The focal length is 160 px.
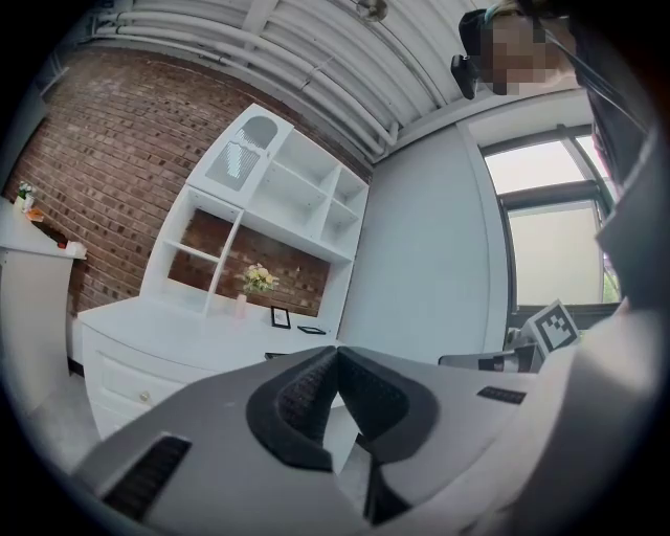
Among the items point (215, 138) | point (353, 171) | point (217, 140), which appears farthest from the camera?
point (353, 171)

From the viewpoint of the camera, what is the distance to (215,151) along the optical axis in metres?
0.523

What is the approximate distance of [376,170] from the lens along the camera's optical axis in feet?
5.482

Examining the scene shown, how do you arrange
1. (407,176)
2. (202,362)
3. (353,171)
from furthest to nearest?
(353,171) > (407,176) > (202,362)

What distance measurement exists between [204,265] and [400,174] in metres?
1.749

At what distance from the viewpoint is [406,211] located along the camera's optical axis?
3.806 ft

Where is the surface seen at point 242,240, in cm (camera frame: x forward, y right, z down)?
(88.2, -55.4, -16.3)

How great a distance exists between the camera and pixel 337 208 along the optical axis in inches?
39.78

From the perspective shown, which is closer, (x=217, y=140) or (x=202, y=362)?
(x=202, y=362)

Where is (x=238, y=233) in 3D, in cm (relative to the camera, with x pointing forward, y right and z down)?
(86.7, -57.6, -20.0)

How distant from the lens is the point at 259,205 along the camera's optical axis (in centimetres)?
87.3

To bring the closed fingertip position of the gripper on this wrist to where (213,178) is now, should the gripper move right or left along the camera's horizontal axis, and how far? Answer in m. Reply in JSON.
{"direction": "left", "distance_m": 0.529}

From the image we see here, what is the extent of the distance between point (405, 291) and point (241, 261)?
104.7cm

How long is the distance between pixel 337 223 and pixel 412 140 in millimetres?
1263

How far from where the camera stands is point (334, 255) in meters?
0.980

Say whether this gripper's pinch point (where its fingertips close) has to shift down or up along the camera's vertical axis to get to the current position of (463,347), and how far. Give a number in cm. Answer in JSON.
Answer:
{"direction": "down", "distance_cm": 34.3}

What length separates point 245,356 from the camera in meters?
0.374

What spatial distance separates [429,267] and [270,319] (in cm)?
101.8

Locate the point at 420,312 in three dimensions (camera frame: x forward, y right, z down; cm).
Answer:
(84.3, 51.4, 27.0)

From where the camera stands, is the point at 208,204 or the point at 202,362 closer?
the point at 202,362

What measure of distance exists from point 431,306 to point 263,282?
928 millimetres

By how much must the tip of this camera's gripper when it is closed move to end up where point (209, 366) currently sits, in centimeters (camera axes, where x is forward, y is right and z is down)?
(15.3, -28.1, 16.9)

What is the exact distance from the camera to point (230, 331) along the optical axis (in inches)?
19.89

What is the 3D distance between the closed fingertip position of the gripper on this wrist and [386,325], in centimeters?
100.0

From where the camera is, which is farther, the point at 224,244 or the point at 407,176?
the point at 407,176

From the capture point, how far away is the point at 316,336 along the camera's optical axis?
0.856m

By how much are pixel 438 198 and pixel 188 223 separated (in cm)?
161.1
